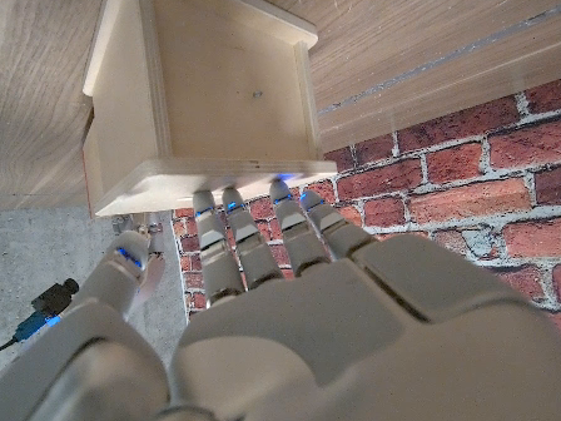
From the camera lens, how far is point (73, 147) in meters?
0.369

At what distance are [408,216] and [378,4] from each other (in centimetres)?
46.5

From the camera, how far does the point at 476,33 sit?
28.2cm

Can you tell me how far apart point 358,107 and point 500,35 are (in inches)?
6.42

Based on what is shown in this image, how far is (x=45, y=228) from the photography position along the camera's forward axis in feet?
2.622

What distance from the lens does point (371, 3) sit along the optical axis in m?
0.210

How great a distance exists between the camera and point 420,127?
1.921ft

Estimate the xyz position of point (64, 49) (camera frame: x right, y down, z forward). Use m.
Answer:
(-0.156, -0.107, 0.186)

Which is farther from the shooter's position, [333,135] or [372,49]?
[333,135]

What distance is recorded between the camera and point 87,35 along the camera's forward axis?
17.8cm

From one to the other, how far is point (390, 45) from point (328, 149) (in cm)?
40.5

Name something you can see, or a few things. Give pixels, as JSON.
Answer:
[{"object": "box", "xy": [205, 94]}]

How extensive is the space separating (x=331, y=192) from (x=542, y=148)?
367mm

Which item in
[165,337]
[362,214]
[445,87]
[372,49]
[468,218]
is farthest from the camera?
[165,337]

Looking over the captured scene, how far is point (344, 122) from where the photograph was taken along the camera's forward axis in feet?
1.586

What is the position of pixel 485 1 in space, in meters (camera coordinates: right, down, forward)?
(0.156, -0.148, 0.237)

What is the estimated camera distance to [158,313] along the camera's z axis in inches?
41.33

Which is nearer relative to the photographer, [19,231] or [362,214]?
[362,214]
